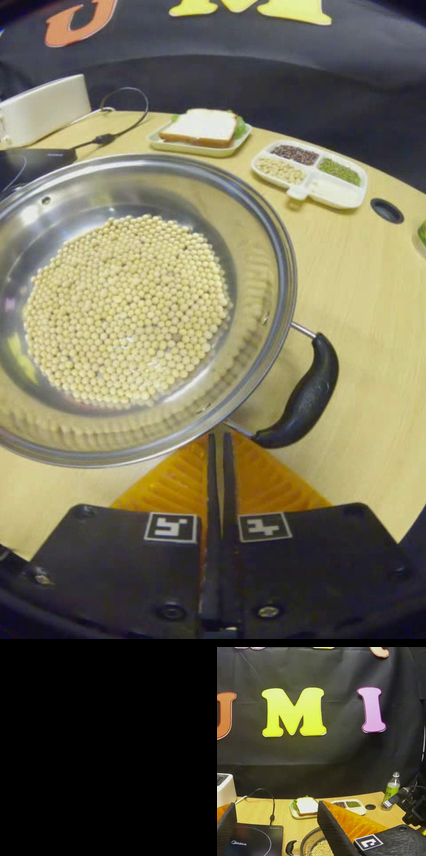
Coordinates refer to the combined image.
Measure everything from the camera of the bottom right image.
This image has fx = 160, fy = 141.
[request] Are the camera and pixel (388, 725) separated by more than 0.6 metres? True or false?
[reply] True.
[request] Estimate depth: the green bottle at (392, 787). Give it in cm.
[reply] 60.6 centimetres.
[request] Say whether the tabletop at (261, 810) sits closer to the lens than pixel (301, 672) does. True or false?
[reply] True.
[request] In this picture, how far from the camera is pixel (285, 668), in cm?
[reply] 74.1 centimetres.
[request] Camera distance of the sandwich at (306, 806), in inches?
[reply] 25.7 inches.
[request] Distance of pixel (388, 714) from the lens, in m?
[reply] 0.889 metres.
